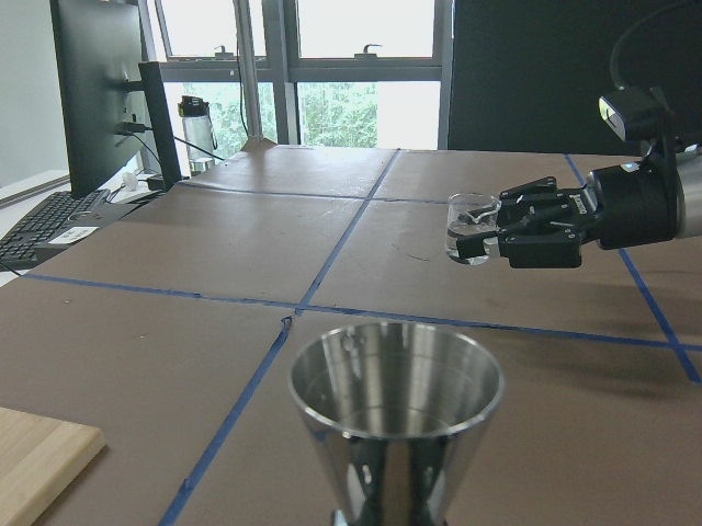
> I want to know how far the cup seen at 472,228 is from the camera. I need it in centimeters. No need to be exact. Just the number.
49
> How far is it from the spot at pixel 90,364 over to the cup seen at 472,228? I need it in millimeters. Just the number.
399
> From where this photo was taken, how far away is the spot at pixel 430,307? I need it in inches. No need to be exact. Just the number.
23
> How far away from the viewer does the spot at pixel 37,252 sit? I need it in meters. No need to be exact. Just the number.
0.86
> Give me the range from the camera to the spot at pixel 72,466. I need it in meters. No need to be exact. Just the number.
0.37
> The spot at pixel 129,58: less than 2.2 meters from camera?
Yes.
